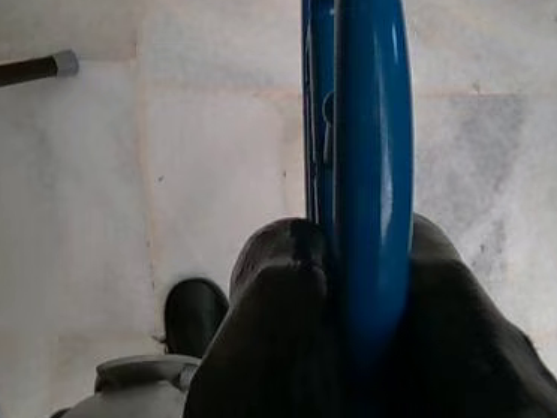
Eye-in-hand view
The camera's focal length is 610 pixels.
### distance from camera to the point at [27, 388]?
About 62.4 centimeters.

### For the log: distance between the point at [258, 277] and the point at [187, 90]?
58.2 centimeters or so.

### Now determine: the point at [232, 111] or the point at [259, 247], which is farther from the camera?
The farther one is the point at [232, 111].

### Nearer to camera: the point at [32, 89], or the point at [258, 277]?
The point at [258, 277], I think.

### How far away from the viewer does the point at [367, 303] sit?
Looks like 6.7 centimeters.

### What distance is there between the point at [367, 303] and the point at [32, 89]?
They're about 63.5 centimeters apart.

